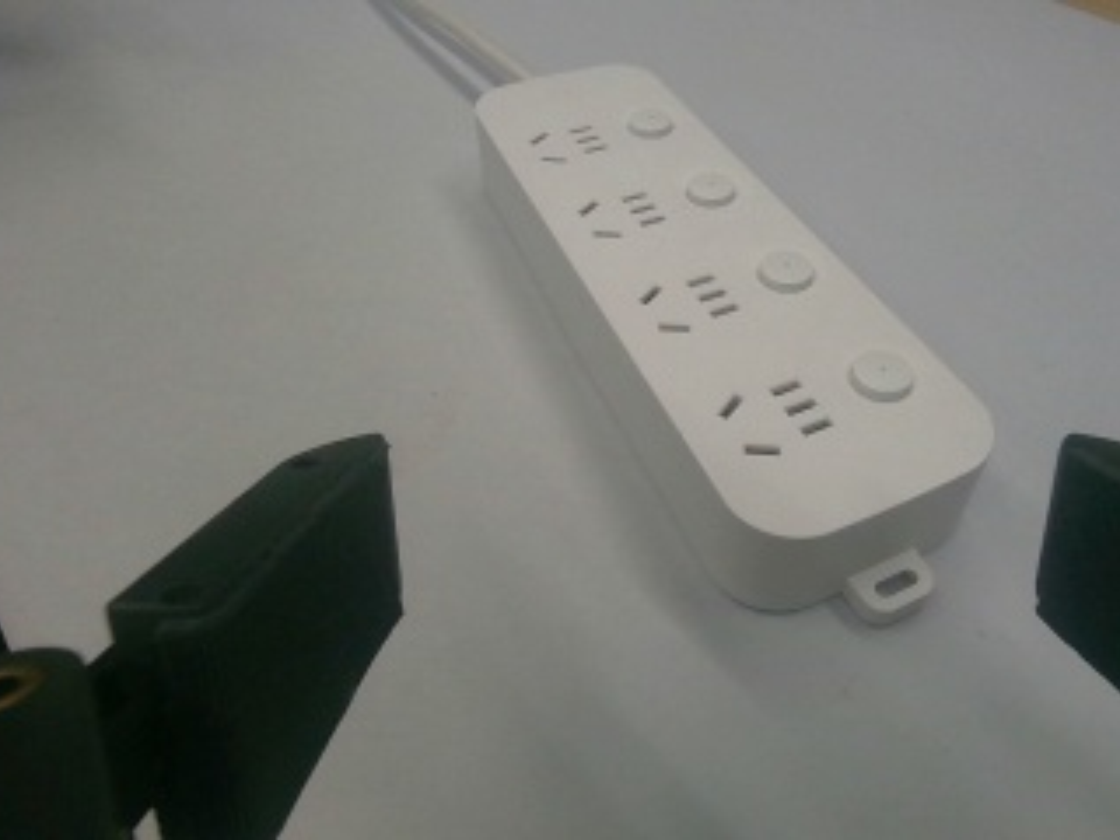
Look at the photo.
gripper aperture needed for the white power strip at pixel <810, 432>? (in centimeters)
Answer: 7.5
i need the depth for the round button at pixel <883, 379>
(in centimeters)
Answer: 17.4
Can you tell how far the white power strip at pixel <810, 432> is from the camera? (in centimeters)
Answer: 16.6
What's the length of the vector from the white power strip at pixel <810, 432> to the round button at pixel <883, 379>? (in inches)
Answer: 0.9
